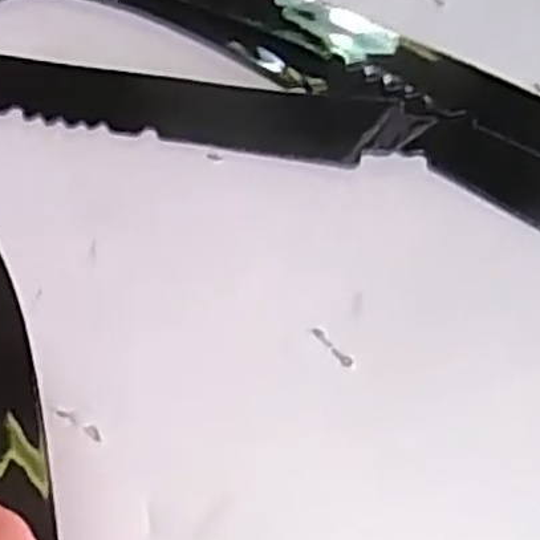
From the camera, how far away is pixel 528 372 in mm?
202

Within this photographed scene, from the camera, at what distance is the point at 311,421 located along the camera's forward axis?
19.5cm

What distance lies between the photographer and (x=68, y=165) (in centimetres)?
22.1

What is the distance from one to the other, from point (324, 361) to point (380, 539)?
0.039 m

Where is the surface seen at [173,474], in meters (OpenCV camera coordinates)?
(-0.021, 0.043, 0.189)

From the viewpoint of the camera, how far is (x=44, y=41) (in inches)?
9.28

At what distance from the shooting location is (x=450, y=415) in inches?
7.80

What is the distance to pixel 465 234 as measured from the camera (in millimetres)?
214

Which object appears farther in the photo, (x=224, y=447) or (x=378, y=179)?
(x=378, y=179)

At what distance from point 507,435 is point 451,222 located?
0.051 m

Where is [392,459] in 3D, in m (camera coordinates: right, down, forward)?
(0.026, 0.040, 0.193)

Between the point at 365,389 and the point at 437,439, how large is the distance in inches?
0.72

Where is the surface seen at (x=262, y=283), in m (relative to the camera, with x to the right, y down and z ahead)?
(-0.002, 0.003, 0.209)

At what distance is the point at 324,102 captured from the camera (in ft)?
0.743

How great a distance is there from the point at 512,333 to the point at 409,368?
2.5 centimetres

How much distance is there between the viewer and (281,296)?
20.8cm

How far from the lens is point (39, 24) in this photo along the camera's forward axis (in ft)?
0.781

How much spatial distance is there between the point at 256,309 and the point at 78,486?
0.055m

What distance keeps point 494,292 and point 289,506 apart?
0.221 feet
